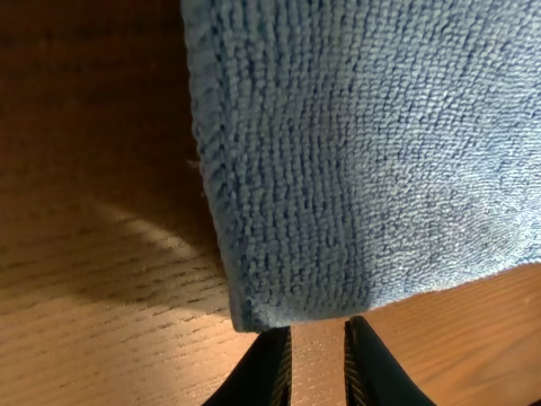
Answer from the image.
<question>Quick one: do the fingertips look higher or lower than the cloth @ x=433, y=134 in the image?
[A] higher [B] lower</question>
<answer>B</answer>
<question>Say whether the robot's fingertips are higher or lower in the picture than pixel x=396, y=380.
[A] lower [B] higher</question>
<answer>B</answer>
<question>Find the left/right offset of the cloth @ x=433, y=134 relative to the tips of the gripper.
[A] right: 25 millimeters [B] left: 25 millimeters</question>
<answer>A</answer>
